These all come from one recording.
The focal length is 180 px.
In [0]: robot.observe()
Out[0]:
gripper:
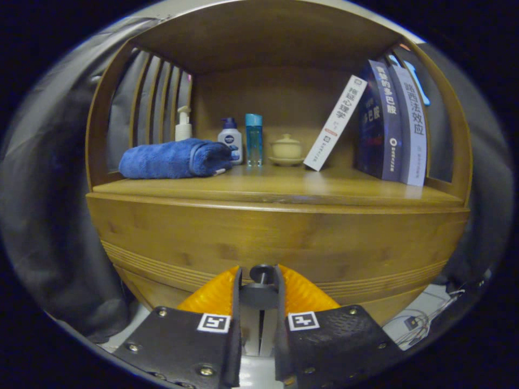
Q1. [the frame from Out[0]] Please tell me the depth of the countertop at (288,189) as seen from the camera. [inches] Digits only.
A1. 6.2

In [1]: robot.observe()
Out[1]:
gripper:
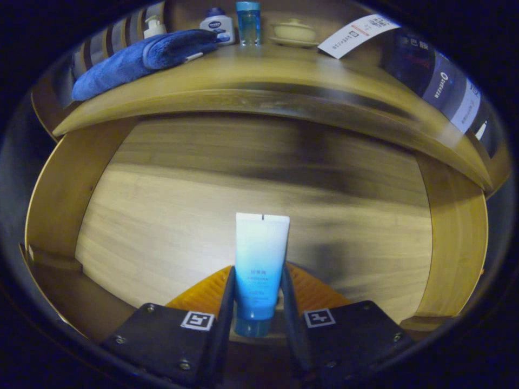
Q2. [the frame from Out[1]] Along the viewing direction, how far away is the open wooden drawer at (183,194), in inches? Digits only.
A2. 7.0

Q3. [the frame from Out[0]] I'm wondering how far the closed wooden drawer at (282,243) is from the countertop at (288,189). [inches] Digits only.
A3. 2.1

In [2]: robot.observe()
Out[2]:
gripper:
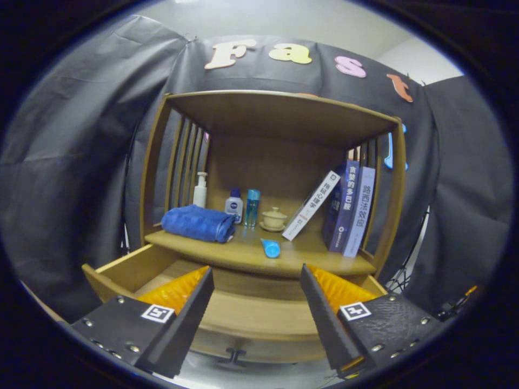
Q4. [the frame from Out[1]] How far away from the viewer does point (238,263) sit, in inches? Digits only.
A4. 4.7

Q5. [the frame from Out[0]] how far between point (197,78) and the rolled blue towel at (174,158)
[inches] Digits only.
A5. 17.9

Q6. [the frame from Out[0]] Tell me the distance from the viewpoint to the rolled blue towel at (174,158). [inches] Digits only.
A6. 8.4

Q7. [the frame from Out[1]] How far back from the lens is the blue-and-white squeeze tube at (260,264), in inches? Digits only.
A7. 4.7

